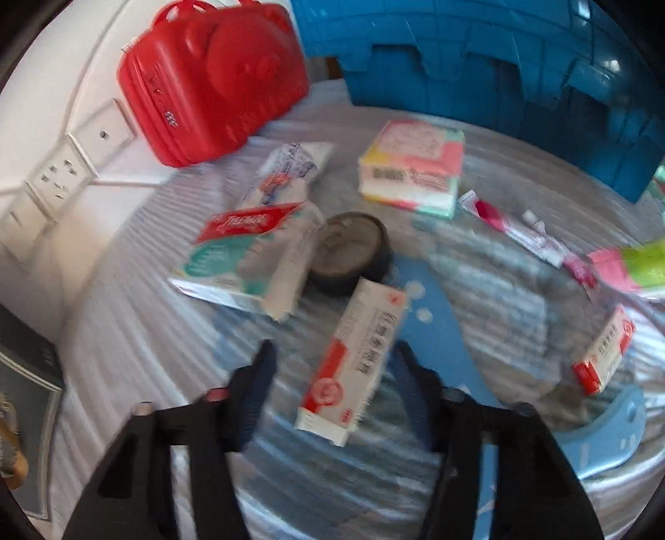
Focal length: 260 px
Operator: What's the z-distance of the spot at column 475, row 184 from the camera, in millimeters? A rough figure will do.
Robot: 187
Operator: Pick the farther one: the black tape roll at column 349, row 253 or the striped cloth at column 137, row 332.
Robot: striped cloth
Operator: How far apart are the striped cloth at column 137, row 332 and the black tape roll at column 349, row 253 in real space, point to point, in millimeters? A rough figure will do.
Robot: 181
